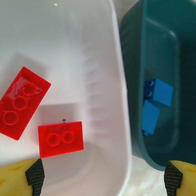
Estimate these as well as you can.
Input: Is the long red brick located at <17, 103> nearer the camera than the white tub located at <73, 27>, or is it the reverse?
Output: Closer: the long red brick
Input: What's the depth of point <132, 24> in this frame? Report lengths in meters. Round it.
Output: Somewhere near 0.23 m.
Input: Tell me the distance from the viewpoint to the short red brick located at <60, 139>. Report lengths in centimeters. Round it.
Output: Roughly 19 cm.
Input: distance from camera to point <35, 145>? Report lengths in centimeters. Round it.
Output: I'd say 20 cm.
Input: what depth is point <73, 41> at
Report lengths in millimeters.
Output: Close to 232 mm.
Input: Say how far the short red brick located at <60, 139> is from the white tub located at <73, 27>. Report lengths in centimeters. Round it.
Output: Looks like 14 cm.
